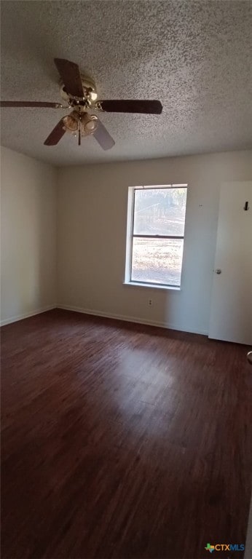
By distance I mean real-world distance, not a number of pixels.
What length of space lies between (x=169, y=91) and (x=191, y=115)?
479 mm

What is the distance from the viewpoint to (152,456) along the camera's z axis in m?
1.63

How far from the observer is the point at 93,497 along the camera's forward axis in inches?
53.4

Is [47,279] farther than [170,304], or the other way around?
[47,279]

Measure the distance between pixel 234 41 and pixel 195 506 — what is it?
269 centimetres

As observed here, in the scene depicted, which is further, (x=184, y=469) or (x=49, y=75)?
(x=49, y=75)

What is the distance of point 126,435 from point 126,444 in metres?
0.08

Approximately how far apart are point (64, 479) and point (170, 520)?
61cm

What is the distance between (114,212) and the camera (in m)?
4.25

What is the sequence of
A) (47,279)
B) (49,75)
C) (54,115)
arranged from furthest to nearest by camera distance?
(47,279)
(54,115)
(49,75)

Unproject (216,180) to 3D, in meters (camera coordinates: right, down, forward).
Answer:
(1.28, -1.40, 3.55)

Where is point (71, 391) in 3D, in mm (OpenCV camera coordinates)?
(-495, 1013, 2271)

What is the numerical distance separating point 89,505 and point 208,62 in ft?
9.21

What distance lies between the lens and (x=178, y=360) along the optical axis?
2959 millimetres

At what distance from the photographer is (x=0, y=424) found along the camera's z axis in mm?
1852

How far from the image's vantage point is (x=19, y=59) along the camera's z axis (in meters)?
1.77

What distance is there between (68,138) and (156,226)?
179 centimetres

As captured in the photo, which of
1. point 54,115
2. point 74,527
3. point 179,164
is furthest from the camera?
point 179,164

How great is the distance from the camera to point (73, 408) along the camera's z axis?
205cm

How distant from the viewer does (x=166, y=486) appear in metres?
1.43

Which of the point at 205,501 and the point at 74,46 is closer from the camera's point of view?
the point at 205,501

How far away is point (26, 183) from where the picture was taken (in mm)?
4043

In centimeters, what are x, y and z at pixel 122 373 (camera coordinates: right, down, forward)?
(-3, 98, 262)
